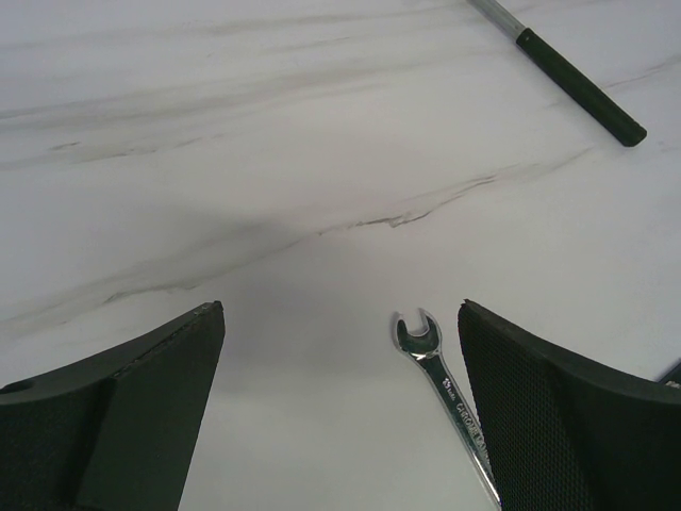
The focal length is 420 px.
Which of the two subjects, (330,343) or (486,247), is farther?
(486,247)

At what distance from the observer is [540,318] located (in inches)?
10.65

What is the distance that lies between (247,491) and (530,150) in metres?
0.303

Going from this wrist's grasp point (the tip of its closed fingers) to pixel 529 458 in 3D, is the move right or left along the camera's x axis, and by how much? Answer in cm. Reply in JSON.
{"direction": "right", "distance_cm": 4.9}

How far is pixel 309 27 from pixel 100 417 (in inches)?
13.11

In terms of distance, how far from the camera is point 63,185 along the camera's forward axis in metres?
0.248

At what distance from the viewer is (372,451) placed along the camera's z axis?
0.223m

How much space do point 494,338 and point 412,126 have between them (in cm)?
23.0

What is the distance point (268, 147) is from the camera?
28.2 cm

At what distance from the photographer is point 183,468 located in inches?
4.59

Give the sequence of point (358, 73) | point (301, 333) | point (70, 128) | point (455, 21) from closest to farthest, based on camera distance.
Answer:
point (301, 333), point (70, 128), point (358, 73), point (455, 21)

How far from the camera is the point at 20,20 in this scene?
0.287 meters

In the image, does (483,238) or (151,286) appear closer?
(151,286)

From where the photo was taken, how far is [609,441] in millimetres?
66

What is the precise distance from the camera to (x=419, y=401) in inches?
9.33

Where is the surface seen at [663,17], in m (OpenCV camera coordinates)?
(0.328, -0.244, 0.420)

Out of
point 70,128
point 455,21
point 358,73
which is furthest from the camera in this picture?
point 455,21

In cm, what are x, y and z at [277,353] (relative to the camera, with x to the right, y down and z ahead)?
(-3.6, 5.4, 23.3)

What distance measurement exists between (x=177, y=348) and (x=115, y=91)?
0.242m

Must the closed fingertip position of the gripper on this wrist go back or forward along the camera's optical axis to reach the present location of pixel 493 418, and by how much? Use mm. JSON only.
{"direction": "back", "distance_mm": 32}

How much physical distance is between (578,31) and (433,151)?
0.223 meters

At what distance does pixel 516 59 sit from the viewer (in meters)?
0.360

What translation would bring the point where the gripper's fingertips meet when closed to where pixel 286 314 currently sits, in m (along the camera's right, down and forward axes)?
(-0.025, 0.015, 0.093)

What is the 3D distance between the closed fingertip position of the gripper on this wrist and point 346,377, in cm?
9.9

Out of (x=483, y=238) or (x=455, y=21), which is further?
(x=455, y=21)

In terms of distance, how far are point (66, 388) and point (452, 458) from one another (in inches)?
8.24

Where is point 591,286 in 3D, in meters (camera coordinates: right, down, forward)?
(0.174, 0.021, 0.287)
